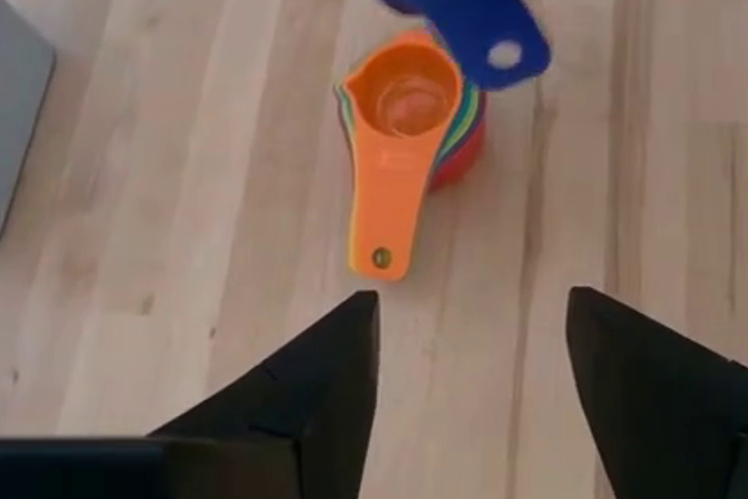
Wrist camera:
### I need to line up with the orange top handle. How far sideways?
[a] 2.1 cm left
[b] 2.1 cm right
a

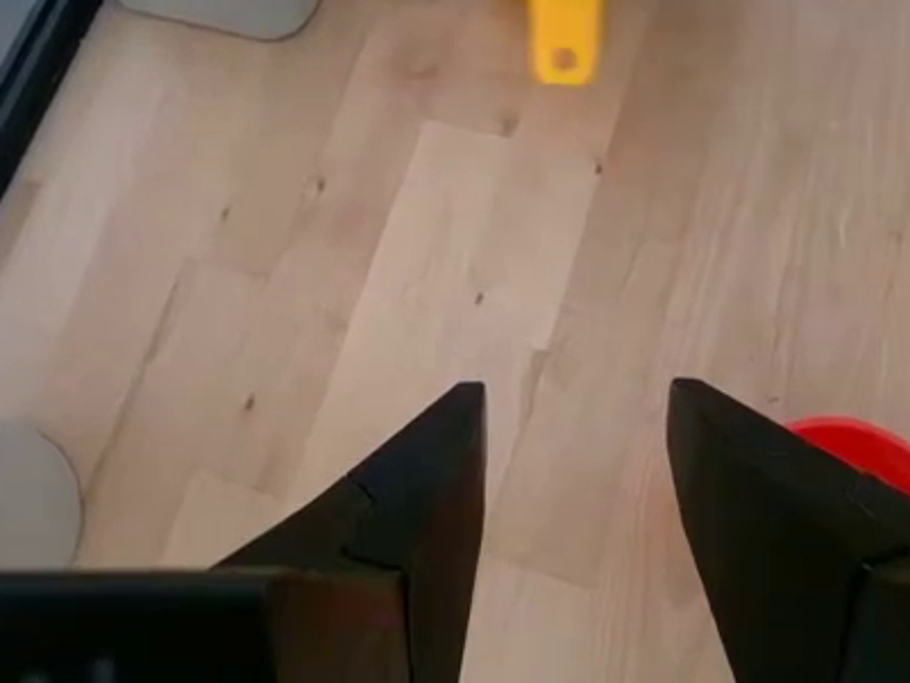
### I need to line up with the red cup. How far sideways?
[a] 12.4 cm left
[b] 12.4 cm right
b

